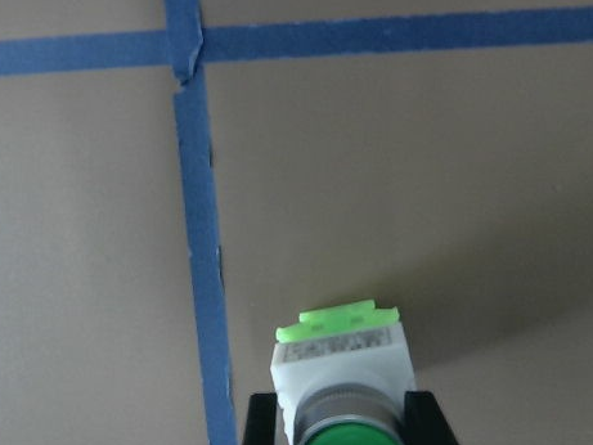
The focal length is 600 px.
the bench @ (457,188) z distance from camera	179 millimetres.
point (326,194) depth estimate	181 millimetres.
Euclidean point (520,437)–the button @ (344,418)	94 millimetres.
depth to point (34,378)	200 millimetres.
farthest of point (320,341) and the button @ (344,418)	Point (320,341).
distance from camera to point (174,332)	194 millimetres.
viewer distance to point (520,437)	199 millimetres.
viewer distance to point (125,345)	196 millimetres.
